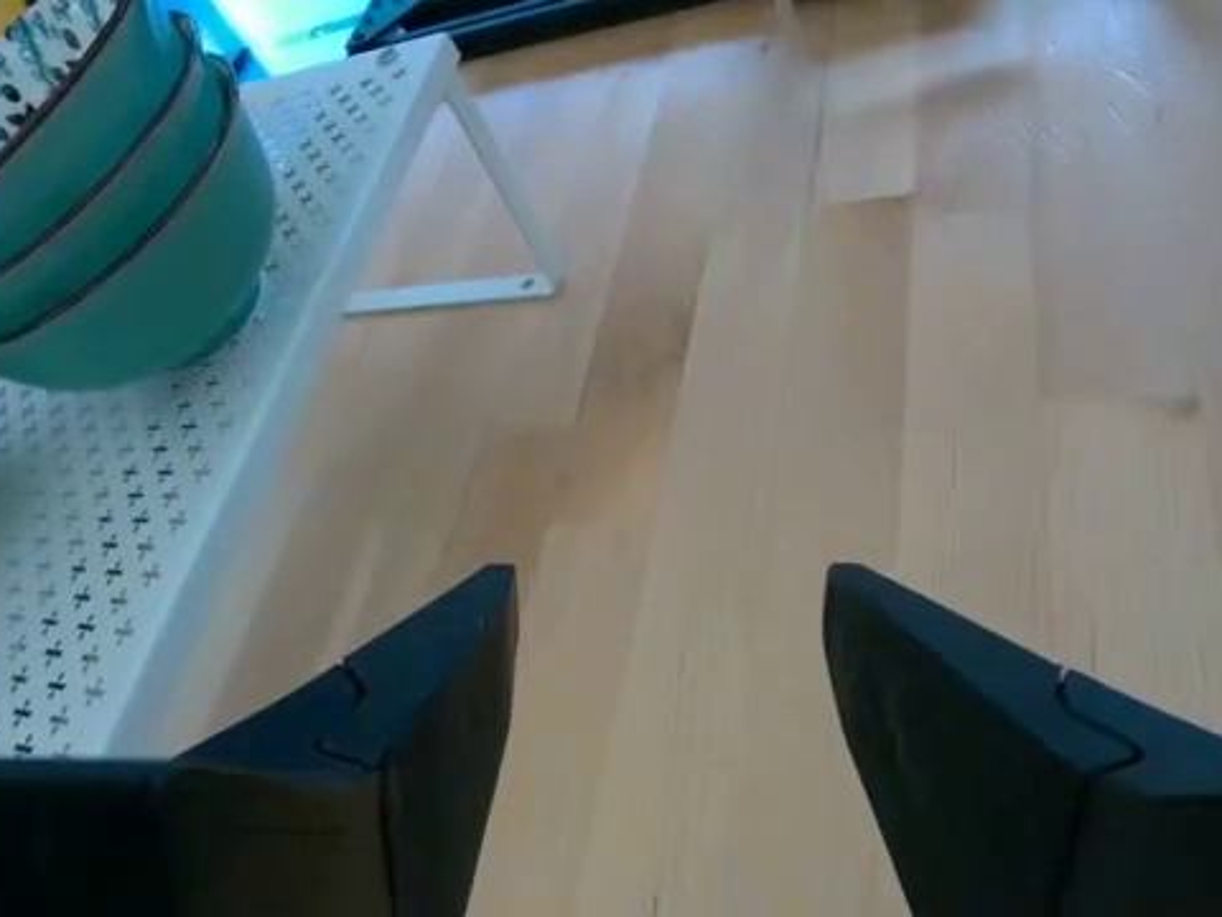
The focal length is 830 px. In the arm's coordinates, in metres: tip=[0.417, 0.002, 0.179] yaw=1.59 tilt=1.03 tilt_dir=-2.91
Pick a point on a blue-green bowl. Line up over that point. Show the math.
Blue-green bowl: at (120, 207)
Going straight down, the gripper lands at: (814, 876)
Gap right in the picture ≈ -0.123 m
Gap up in the picture ≈ 0.118 m
Picture right, in the arm's axes = (cos(yaw), sin(yaw)) = (cos(1.59), sin(1.59)) = (-0.019, 1.000)
Picture up, in the arm's axes = (-sin(yaw), cos(yaw)) = (-1.000, -0.019)
Move = gap right × picture right + gap up × picture up = -0.123 × (-0.019, 1.000) + 0.118 × (-1.000, -0.019) = (-0.116, -0.125) m
Target = tip + move = (0.417, 0.002) + (-0.116, -0.125) = (0.301, -0.123) m
Length of the move = √((-0.116)² + (-0.125)²) = 0.171 m
Already lined up (within 0.02 m)? 0.171 ≥ 0.02, so no
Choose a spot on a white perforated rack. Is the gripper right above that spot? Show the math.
White perforated rack: at (52, 648)
Going straight down, the gripper lands at: (814, 876)
Gap right in the picture ≈ -0.178 m
Gap up in the picture ≈ 0.041 m
Picture right, in the arm's axes = (cos(yaw), sin(yaw)) = (cos(1.59), sin(1.59)) = (-0.019, 1.000)
Picture up, in the arm's axes = (-sin(yaw), cos(yaw)) = (-1.000, -0.019)
Move = gap right × picture right + gap up × picture up = -0.178 × (-0.019, 1.000) + 0.041 × (-1.000, -0.019) = (-0.038, -0.179) m
Target = tip + move = (0.417, 0.002) + (-0.038, -0.179) = (0.379, -0.177) m
Length of the move = √((-0.038)² + (-0.179)²) = 0.183 m
Lined up (within 0.02 m)? 0.183 ≥ 0.02, so no
